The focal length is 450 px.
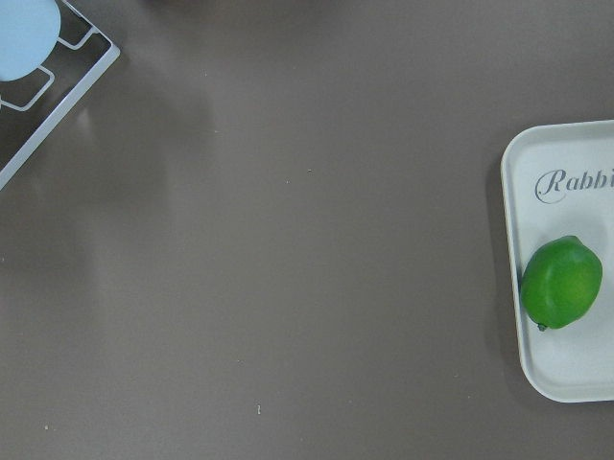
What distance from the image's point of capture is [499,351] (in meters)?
0.364

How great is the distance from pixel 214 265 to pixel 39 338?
0.167 m

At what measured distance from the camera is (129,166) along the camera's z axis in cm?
39.5

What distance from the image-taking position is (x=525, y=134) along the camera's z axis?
1.198 ft

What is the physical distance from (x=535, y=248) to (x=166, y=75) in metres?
0.350

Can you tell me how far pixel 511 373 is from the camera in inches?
14.27

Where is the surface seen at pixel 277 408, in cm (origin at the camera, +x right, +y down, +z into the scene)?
(-2.5, 14.7, 37.2)

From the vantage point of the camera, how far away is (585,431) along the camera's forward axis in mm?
356

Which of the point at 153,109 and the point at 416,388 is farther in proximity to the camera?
the point at 153,109

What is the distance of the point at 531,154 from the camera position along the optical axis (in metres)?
0.371

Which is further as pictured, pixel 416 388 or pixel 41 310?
pixel 41 310

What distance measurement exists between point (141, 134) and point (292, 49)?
15.3cm

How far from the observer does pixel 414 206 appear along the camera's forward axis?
1.235ft

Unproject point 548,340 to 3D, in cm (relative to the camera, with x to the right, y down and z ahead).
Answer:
(19.5, 8.8, 36.1)

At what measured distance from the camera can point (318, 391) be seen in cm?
37.1

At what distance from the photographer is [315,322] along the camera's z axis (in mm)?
375

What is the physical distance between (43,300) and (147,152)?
15.9 cm

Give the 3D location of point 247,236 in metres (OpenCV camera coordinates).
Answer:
(-0.052, 0.003, 0.384)

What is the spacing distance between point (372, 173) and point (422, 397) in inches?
7.47

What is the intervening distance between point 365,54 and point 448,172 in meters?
0.125
